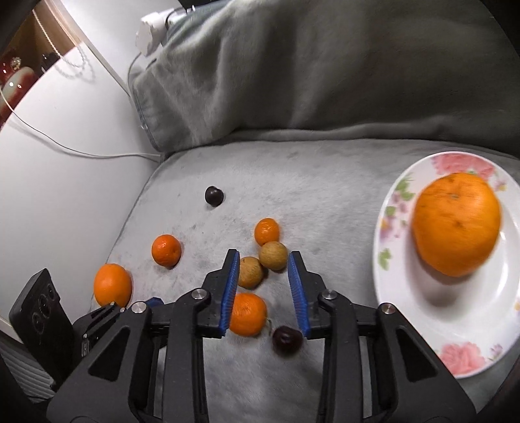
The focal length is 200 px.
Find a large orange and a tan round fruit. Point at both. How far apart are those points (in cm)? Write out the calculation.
Large orange: at (112, 282), depth ≈ 21.4 cm
Tan round fruit: at (273, 253), depth ≈ 15.8 cm
Difference in the image plane ≈ 23.5 cm
Depth difference = 21.4 − 15.8 = 5.6 cm
Total distance = √(difference in the image plane² + depth difference²) = √(23.5² + 5.6²) = 24.2 cm
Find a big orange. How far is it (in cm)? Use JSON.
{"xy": [250, 309], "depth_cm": 13.2}
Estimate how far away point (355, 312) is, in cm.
7.0
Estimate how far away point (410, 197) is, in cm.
12.5
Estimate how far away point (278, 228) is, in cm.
18.2
